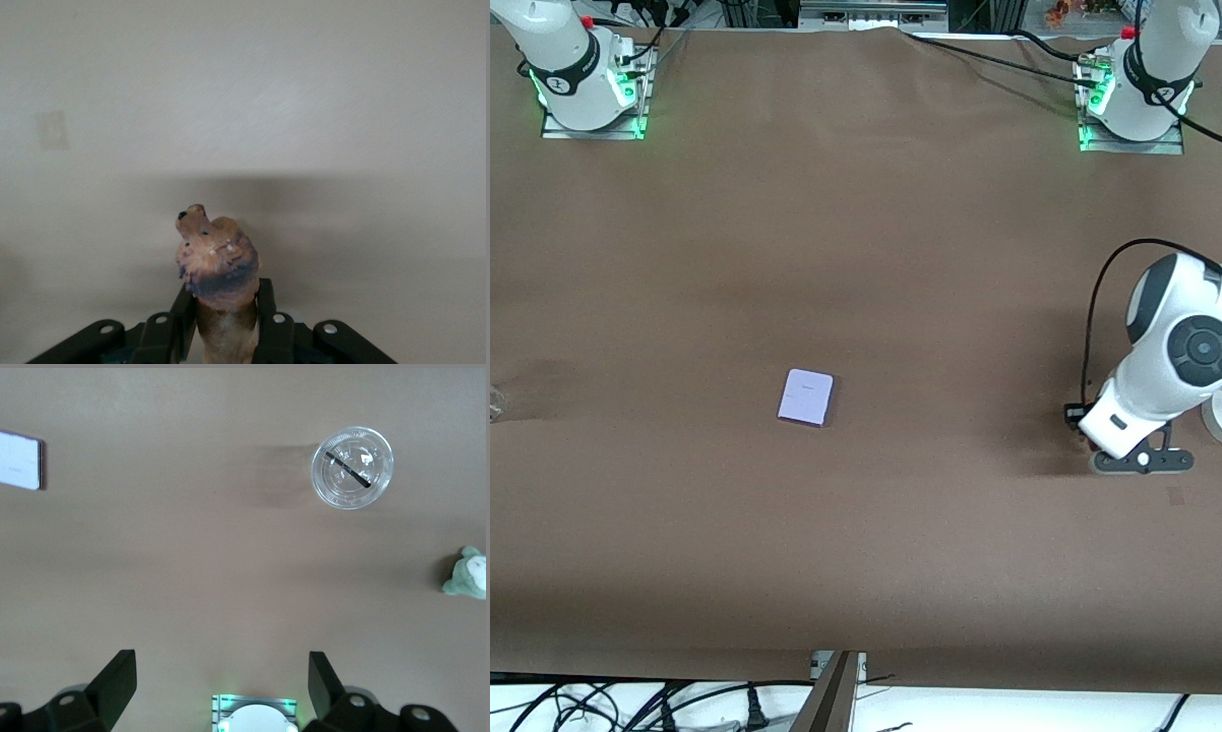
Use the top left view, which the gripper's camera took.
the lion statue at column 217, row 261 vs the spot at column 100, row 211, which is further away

the spot at column 100, row 211

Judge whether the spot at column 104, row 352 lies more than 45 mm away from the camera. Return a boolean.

true

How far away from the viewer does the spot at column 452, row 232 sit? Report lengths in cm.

22.2 cm

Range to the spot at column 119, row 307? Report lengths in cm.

23.8 cm

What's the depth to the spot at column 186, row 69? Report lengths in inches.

8.4 in

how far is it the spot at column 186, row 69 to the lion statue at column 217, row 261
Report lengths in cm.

15.6 cm

